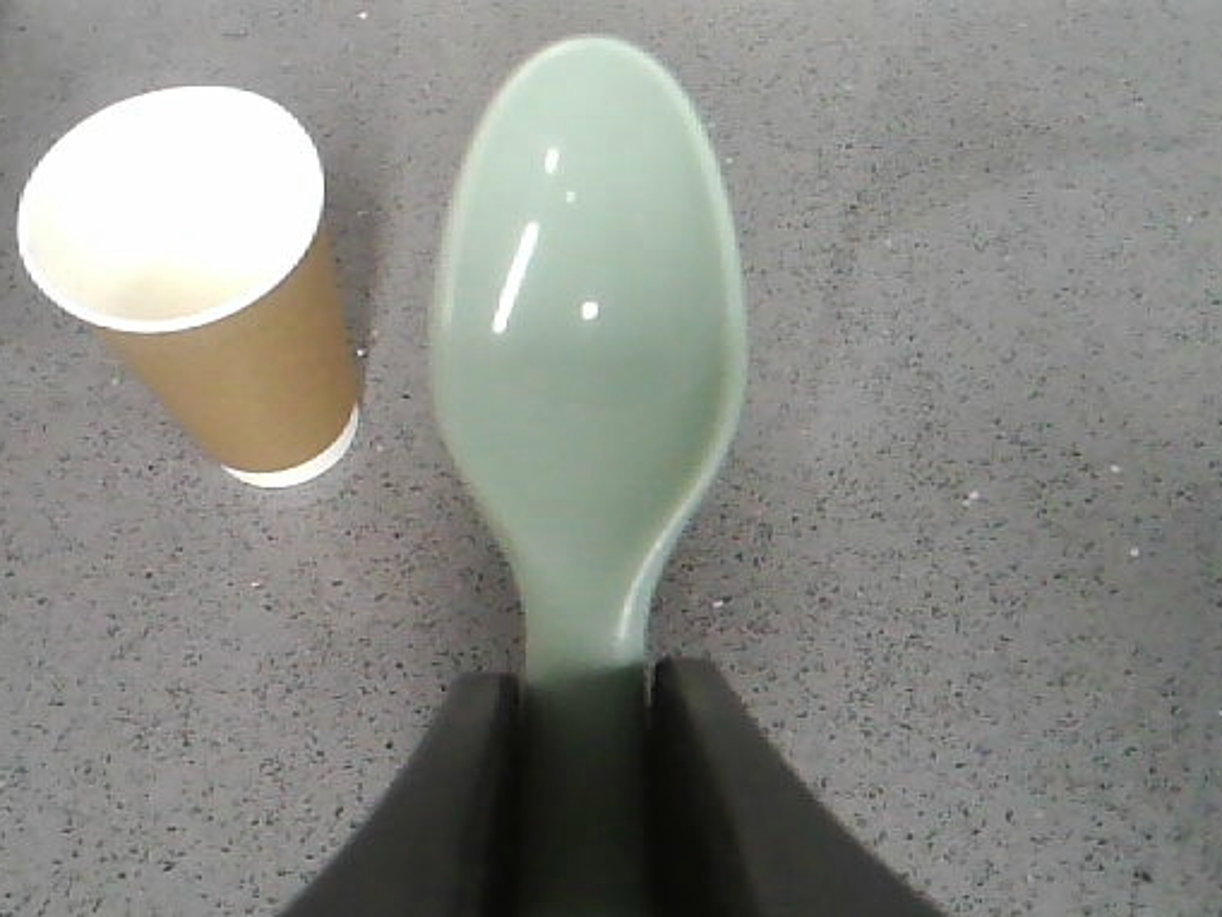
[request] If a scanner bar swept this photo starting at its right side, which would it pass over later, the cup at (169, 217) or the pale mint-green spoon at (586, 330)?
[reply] the cup
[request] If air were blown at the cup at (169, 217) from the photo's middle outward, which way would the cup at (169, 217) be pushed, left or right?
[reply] left
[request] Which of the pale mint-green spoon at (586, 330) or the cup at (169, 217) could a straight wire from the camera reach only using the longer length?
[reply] the cup
